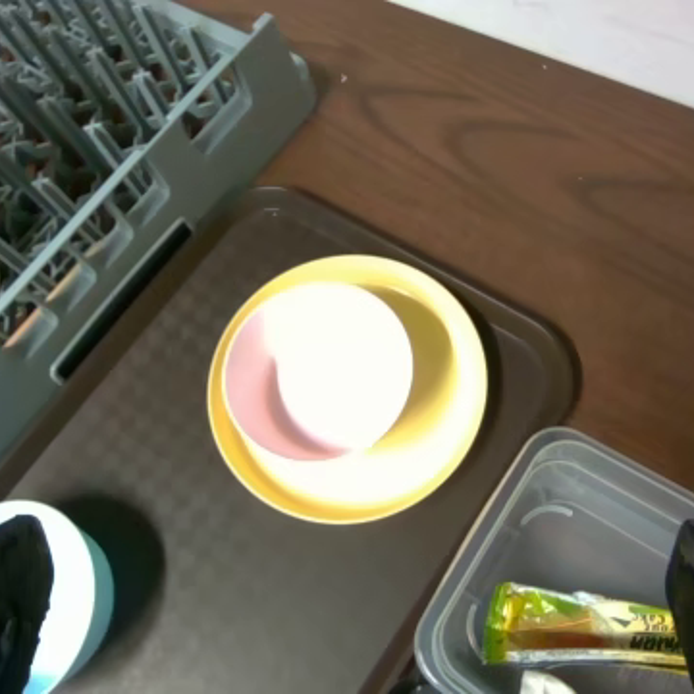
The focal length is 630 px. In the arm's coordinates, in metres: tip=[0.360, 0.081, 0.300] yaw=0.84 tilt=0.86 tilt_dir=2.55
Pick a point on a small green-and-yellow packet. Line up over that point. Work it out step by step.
Small green-and-yellow packet: at (579, 621)
Spot straight below the gripper: (425, 608)
Offset right in the picture ≈ 0.080 m
Offset up in the picture ≈ -0.005 m
Picture right, in the arm's axes = (cos(yaw), sin(yaw)) = (cos(0.84), sin(0.84)) = (0.667, 0.745)
Picture up, in the arm's axes = (-sin(yaw), cos(yaw)) = (-0.745, 0.667)
Move = offset right · picture right + offset up · picture up = 0.080 · (0.667, 0.745) + (-0.005) · (-0.745, 0.667) = (0.057, 0.056) m
Goal = tip + move = (0.360, 0.081) + (0.057, 0.056) = (0.417, 0.137) m
Length of the move = √(0.057² + 0.056²) = 0.080 m
Lined up before the move (within 0.02 m)? 0.080 ≥ 0.02, so no
